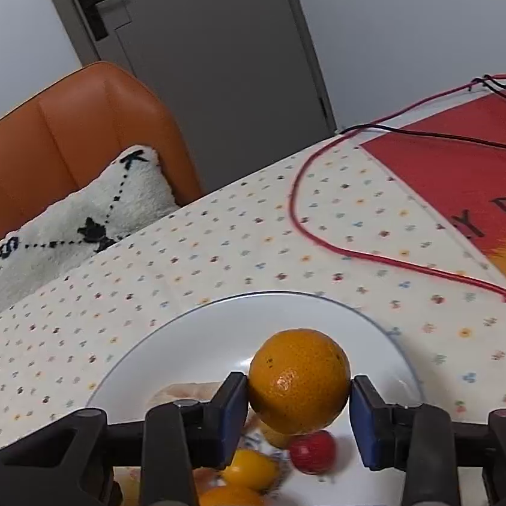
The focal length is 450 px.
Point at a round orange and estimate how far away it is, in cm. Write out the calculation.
Position in the image: (300, 369)
Edge pixels: (298, 329), (298, 434)
Size in the image = 434 − 329 = 105 px
Real size ≈ 3.3 cm
Distance = focal length × real size ÷ size in the image = 450 × 3.3 ÷ 105 = 14.1 cm
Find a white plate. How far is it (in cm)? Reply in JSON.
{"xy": [213, 340], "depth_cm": 28.9}
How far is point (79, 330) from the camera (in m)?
0.384
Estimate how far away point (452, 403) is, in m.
0.234
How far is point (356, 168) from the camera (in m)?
0.439
